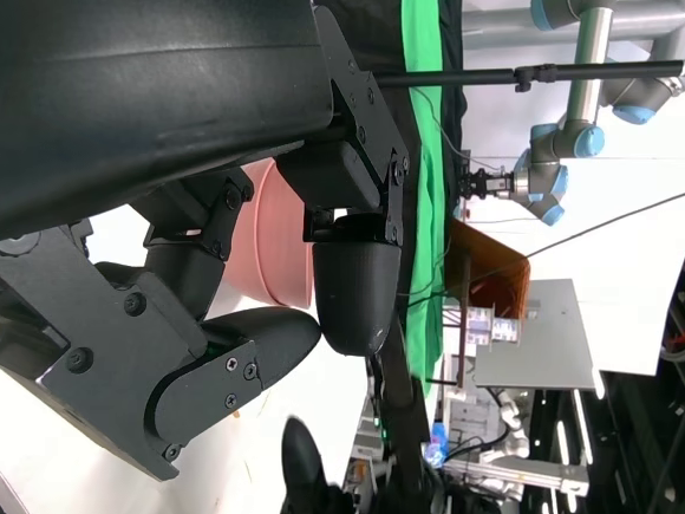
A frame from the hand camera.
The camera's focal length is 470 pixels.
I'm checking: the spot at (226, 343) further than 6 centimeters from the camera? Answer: Yes
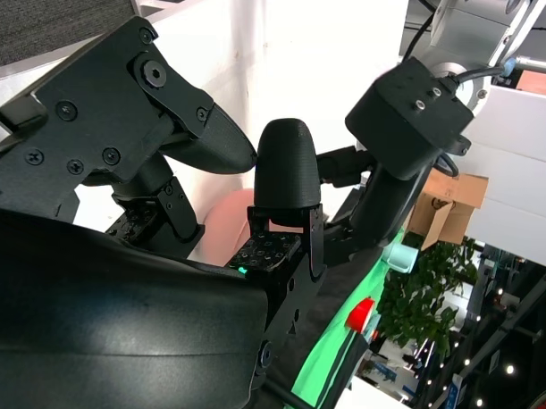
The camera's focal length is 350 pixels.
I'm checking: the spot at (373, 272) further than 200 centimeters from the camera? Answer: No
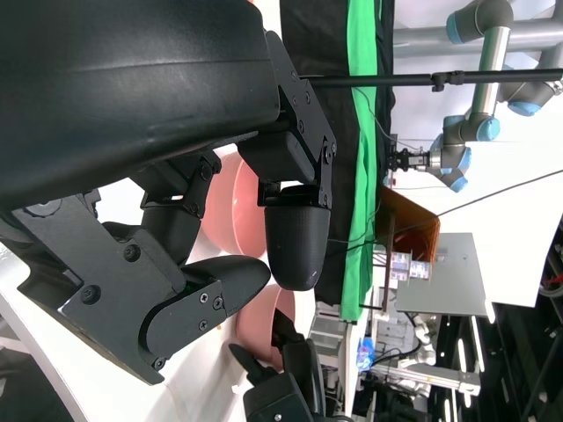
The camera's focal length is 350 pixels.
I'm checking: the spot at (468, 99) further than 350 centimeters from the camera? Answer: No
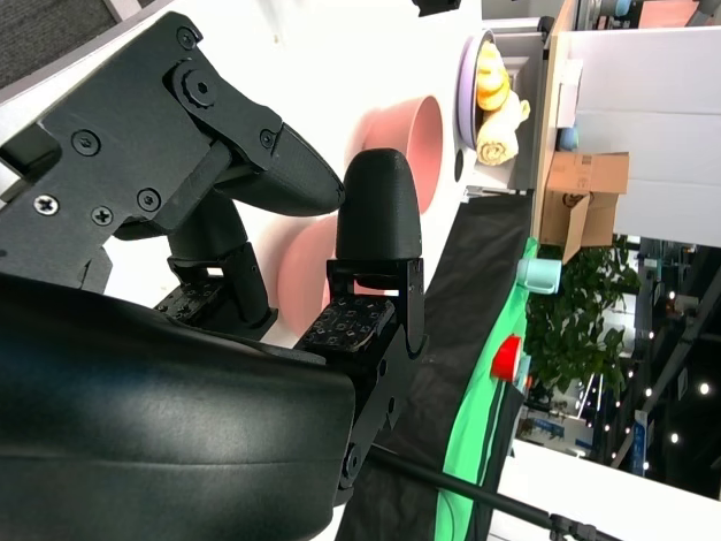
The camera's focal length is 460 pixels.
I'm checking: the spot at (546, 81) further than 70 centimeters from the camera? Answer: Yes
